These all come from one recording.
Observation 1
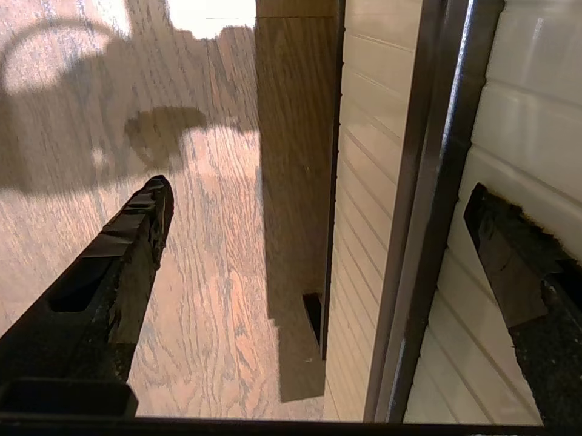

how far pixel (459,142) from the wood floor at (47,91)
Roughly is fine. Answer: About 358 mm.
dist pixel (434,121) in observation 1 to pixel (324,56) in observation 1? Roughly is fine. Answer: The distance is about 286 mm.
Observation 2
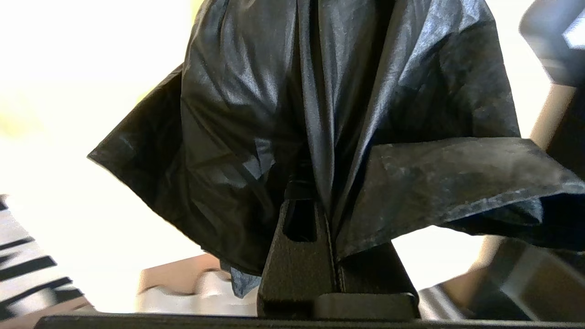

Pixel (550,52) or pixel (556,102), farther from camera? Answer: My answer is pixel (556,102).
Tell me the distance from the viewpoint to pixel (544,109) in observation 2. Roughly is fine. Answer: I'd say 316 mm.
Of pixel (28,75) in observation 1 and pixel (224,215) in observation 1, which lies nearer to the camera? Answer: That's pixel (28,75) in observation 1.
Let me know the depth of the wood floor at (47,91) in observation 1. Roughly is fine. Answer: Depth: 344 mm.
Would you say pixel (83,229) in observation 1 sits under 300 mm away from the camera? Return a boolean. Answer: False
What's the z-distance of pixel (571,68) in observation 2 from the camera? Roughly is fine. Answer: Roughly 276 mm from the viewpoint.
